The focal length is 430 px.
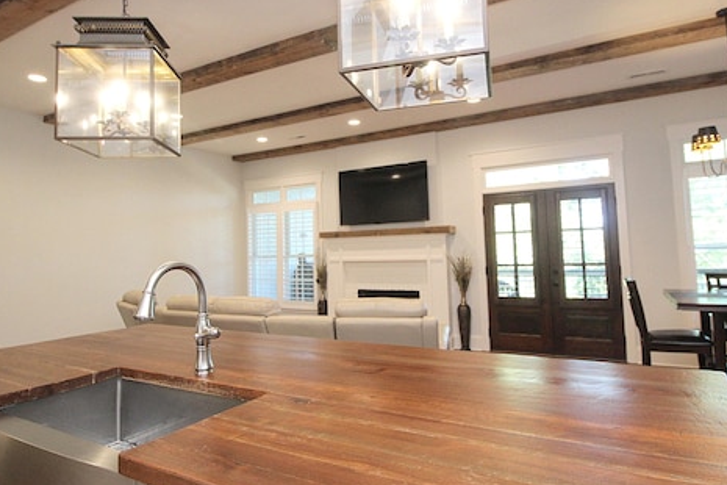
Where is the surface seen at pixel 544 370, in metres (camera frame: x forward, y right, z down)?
(1.40, 0.58, 0.40)

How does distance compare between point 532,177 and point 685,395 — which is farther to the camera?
point 532,177

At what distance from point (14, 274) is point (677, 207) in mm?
7153

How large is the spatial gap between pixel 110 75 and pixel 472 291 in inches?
195

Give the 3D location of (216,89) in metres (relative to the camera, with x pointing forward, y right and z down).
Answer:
(4.40, -1.53, -1.59)

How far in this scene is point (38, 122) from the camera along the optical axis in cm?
484

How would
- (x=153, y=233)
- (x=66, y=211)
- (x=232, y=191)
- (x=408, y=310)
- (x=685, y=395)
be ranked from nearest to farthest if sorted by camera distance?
(x=685, y=395) → (x=408, y=310) → (x=66, y=211) → (x=153, y=233) → (x=232, y=191)

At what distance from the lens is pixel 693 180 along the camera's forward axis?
462 cm

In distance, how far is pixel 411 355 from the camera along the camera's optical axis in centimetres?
162

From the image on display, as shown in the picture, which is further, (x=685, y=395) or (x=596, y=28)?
(x=596, y=28)

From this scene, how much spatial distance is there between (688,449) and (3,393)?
1678 millimetres

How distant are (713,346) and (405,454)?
344cm

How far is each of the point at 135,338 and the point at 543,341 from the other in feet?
15.4

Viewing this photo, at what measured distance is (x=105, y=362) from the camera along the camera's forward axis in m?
1.58

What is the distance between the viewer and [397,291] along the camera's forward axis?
6152 mm

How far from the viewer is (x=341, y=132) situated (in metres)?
6.19

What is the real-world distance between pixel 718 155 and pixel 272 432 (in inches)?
217

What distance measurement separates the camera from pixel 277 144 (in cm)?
681

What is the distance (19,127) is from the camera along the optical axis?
184 inches

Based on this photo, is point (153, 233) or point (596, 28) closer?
point (596, 28)

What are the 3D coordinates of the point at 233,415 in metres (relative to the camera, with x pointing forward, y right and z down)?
(1.03, -0.31, 0.40)

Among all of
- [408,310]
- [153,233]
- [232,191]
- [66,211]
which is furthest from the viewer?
[232,191]

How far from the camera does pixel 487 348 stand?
18.6 ft
